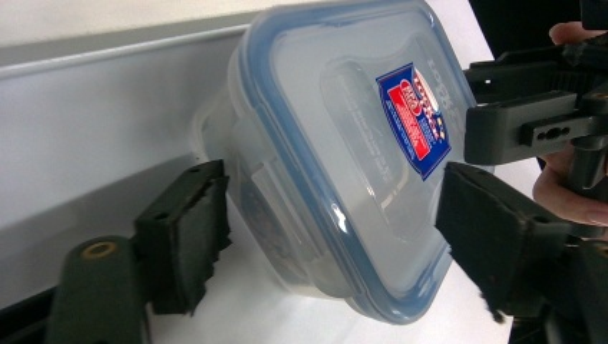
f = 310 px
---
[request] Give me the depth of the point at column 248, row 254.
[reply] 114 mm
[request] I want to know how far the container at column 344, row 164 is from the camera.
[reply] 82 mm
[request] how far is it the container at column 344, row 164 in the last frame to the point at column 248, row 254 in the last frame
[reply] 55 mm
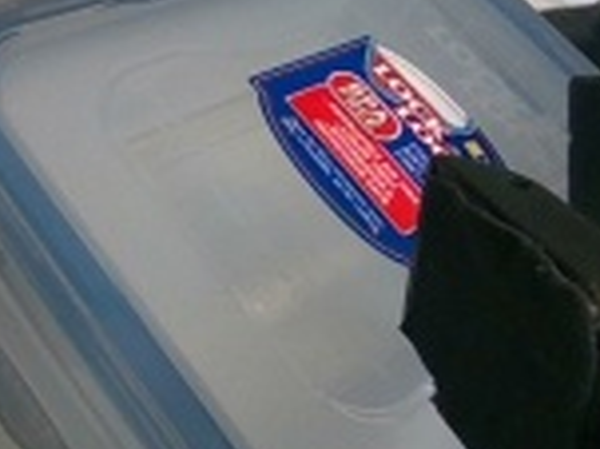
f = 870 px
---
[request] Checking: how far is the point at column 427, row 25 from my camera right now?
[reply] 152 mm
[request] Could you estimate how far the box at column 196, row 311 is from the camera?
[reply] 90 mm
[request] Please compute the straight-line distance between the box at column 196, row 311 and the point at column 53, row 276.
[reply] 16 mm
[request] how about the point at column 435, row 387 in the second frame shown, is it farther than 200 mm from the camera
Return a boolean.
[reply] false
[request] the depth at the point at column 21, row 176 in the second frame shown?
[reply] 85 mm
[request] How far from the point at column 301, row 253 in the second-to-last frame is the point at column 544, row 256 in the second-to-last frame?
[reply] 50 mm
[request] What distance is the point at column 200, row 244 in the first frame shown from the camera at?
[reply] 73 mm
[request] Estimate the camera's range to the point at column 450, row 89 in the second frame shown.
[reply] 143 mm
